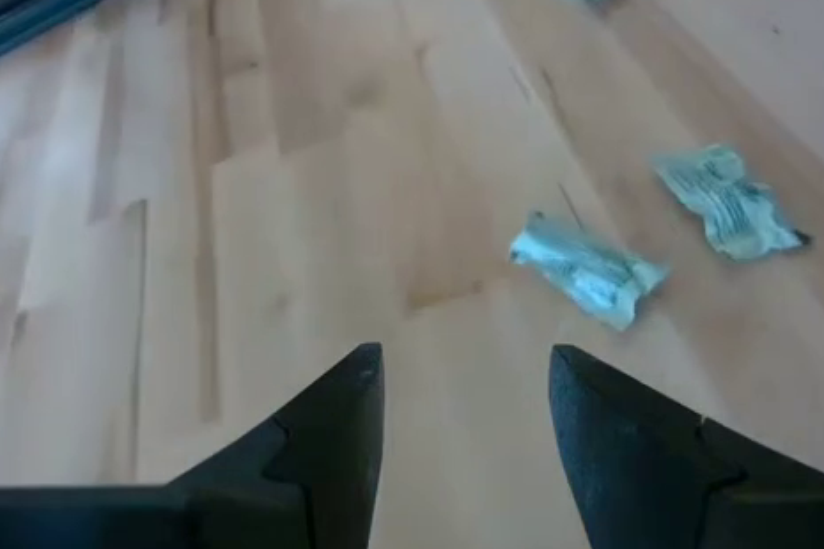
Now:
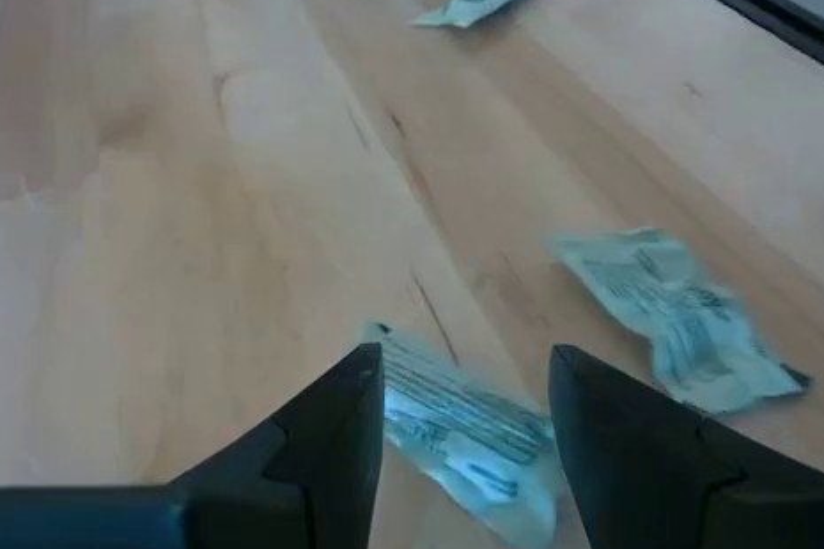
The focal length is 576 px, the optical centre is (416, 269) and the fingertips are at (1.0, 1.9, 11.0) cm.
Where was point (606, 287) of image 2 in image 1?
[681, 186]
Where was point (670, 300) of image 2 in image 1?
[722, 192]
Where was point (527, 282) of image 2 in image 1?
[631, 183]
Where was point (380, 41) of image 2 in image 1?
[533, 12]
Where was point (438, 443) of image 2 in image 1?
[571, 274]
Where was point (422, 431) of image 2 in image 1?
[563, 267]
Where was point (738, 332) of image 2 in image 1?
[764, 209]
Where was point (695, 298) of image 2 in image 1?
[738, 189]
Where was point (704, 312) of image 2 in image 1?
[742, 198]
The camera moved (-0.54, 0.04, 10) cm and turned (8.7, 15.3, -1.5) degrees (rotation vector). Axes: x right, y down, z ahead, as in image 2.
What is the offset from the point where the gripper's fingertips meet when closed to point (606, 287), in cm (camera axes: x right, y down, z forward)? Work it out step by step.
In image 1: (681, 186)
Lens distortion: small
Corrected for the turn = (681, 186) rotated by (-8.7, -15.3, 1.5) degrees = (510, 282)
Shift in x = 510 - 606 = -96 px
Pixels from centre = 510 - 416 = 94 px
Depth = (focal length * move right - pixels from centre * move ahead) / shift = (576 * (-0.54) - 94 * 10) / (-96) = (-311.04 - 940) / (-96) = -1251.04 / (-96) = 13.0 cm
Right of the camera = (x - centre x) * depth / focal length = (606 - 416) * 13.0 / 576 = 4.3 cm
Down from the camera = (y - centre y) * depth / focal length = (287 - 269) * 13.0 / 576 = 0.4 cm
From the fingertips = (right, down, depth) - fingertips = (4.3, 0.4, 13.0) - (1.0, 1.9, 11.0) = (3.3, -1.5, 2.0) cm
Between the fingers? no
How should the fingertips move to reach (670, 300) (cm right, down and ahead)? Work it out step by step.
In image 1: (722, 192)
Lens distortion: small
Corrected for the turn = (722, 192) rotated by (-8.7, -15.3, 1.5) degrees = (545, 289)
Shift in x = 545 - 670 = -125 px
Pixels from centre = 545 - 416 = 129 px
Depth = (focal length * move right - pixels from centre * move ahead) / shift = (576 * (-0.54) - 129 * 10) / (-125) = (-311.04 - 1290) / (-125) = -1601.04 / (-125) = 12.8 cm
Right of the camera = (x - centre x) * depth / focal length = (670 - 416) * 12.8 / 576 = 5.6 cm
Down from the camera = (y - centre y) * depth / focal length = (300 - 269) * 12.8 / 576 = 0.7 cm
From the fingertips = (right, down, depth) - fingertips = (5.6, 0.7, 12.8) - (1.0, 1.9, 11.0) = (4.6, -1.2, 1.8) cm
Between the fingers? no
